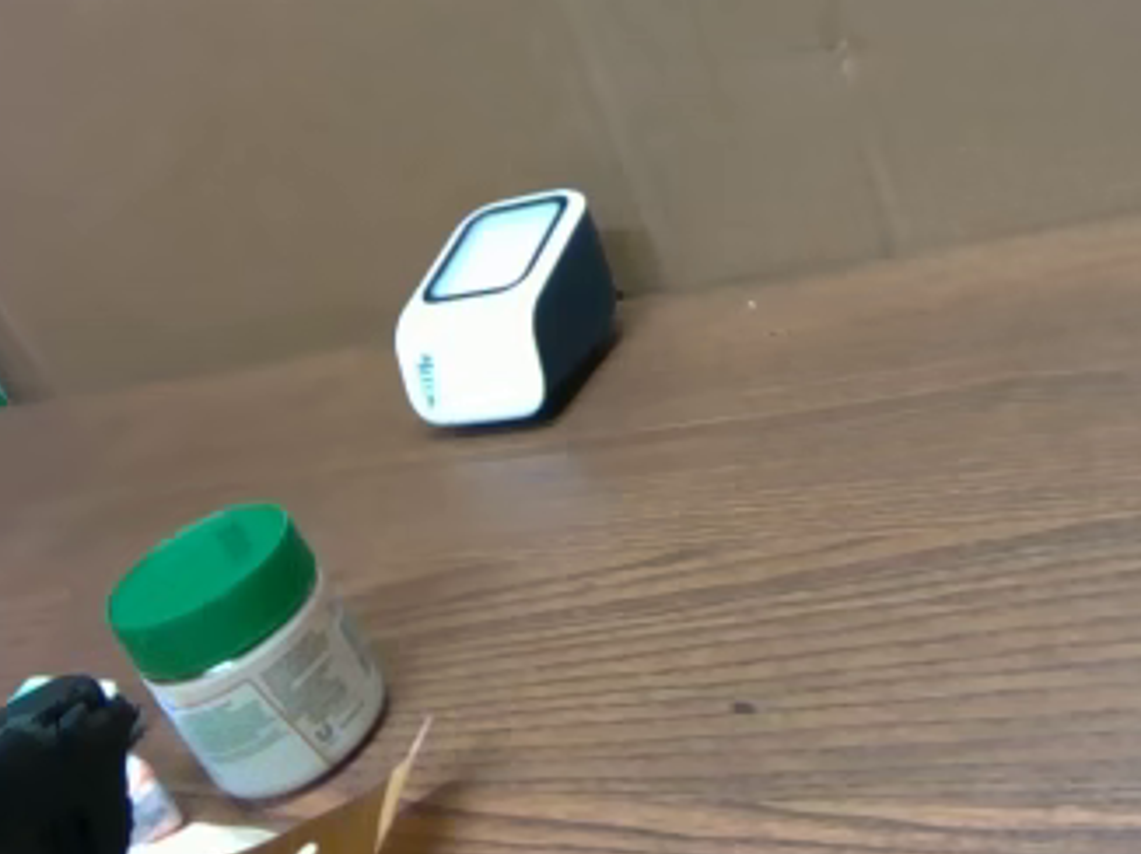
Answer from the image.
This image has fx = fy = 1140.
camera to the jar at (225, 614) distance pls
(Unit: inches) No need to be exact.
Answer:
14
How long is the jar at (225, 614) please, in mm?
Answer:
99
